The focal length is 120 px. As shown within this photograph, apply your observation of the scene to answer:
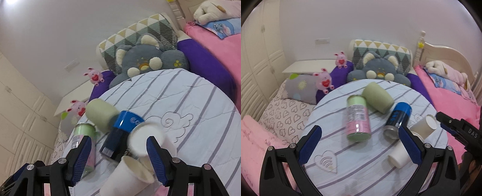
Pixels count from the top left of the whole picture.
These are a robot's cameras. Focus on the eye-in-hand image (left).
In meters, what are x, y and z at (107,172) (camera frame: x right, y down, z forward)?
(-0.030, 0.170, 0.225)

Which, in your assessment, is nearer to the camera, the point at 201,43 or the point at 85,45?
the point at 201,43

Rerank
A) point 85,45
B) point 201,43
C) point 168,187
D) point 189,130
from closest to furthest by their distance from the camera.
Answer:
1. point 168,187
2. point 189,130
3. point 201,43
4. point 85,45

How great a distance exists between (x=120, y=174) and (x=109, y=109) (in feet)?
0.541

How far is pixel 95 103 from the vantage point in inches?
12.52

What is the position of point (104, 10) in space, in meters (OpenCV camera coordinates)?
(-0.137, -0.787, 0.803)

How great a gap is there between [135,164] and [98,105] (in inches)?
7.03

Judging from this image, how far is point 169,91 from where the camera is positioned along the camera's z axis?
28.0cm

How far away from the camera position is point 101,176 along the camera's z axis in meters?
0.224

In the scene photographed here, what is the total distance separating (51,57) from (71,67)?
1.044 ft

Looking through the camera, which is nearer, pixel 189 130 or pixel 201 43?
pixel 189 130

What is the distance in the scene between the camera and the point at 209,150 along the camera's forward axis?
0.140m

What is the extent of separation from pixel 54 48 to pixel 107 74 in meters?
0.782

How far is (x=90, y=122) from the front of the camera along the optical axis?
390 millimetres

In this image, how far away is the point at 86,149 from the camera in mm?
92

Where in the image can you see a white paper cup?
[146,138]

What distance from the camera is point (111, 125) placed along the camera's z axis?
0.893 ft

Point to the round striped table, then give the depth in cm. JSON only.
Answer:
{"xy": [204, 115], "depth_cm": 18.5}

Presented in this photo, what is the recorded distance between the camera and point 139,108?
0.307 meters
